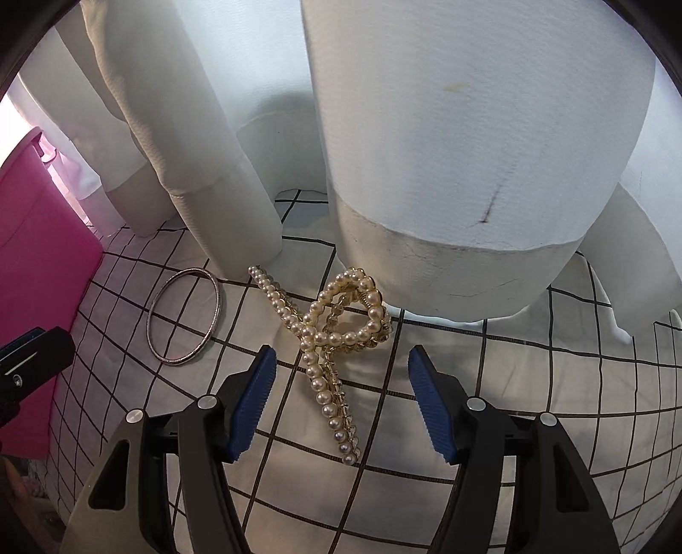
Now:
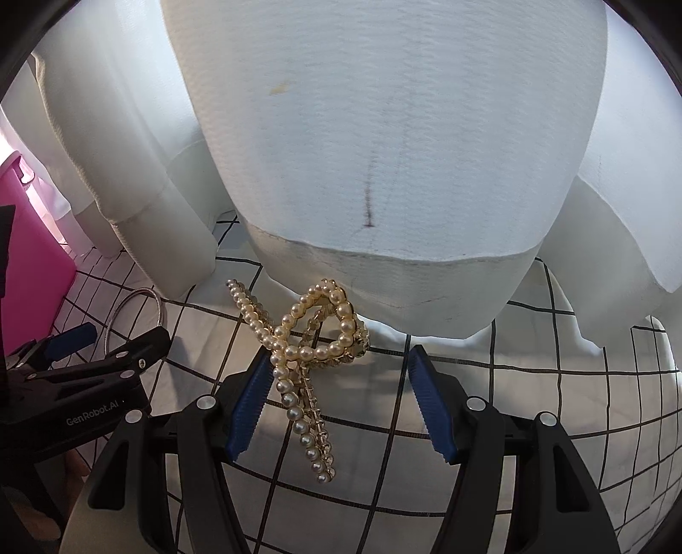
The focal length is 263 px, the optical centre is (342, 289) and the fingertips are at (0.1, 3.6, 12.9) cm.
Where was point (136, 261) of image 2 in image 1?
[196, 237]
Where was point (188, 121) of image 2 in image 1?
[255, 93]
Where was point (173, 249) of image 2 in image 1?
[244, 225]
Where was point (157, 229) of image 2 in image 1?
[231, 201]
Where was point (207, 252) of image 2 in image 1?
[273, 230]
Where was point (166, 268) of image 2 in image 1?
[232, 245]
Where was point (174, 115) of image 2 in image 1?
[240, 88]
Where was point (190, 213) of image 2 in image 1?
[260, 188]
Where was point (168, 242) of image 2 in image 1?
[241, 216]
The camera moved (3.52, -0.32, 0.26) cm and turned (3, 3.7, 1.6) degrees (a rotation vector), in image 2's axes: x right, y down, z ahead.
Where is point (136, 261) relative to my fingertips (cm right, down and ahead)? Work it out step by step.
Match in image 1: (196, 237)
Lens distortion: too large to triangulate
Depth by eye ≈ 12.6 cm
Right of the camera ≈ -12.9 cm
Down from the camera ≈ -1.8 cm
From the fingertips = (right, down, depth) - fingertips = (-12.9, -1.8, 12.6) - (0.1, 3.6, 12.9) = (-13.0, -5.4, -0.3) cm
Is that point where the fingertips would close? no
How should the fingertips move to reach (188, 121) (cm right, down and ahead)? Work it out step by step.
Match in image 1: (255, 93)
Lens distortion: too large to triangulate
Depth by eye ≈ 12.1 cm
Right of the camera ≈ -9.9 cm
Down from the camera ≈ -10.8 cm
From the fingertips = (right, down, depth) - fingertips = (-9.9, -10.8, 12.1) - (0.1, 3.6, 12.9) = (-10.0, -14.4, -0.8) cm
Is that point where the fingertips would close? no
